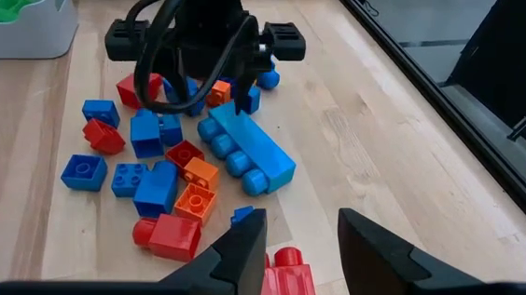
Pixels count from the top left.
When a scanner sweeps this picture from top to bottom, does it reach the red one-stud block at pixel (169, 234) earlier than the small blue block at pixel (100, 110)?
no
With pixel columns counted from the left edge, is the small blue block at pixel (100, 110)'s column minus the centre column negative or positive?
negative
